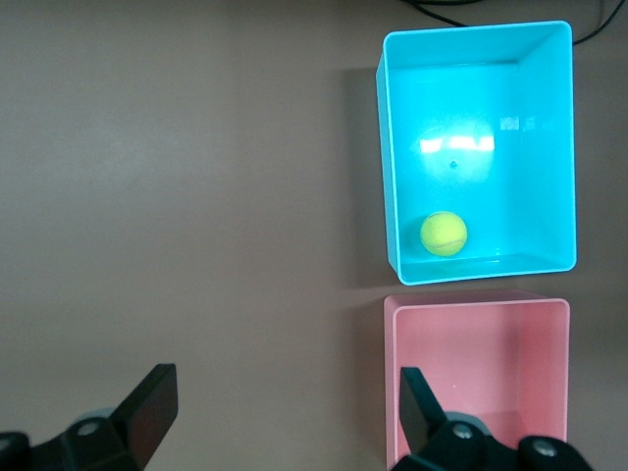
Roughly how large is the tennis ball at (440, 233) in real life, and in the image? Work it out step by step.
Actual size ≈ 6.4 cm
Edges: (420, 233), (466, 233)
Size in pixels = 466 - 420 = 46 px
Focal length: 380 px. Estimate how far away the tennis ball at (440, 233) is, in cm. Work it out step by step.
Distance = focal length * actual size / size in pixels = 380 * 6.4 / 46 = 52.9 cm
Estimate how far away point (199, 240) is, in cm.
58.1
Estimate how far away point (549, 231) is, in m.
0.541
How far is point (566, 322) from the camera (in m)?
0.515
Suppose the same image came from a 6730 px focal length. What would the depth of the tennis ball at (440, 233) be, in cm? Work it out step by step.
Distance = focal length * actual size / size in pixels = 6730 * 6.4 / 46 = 936.3 cm
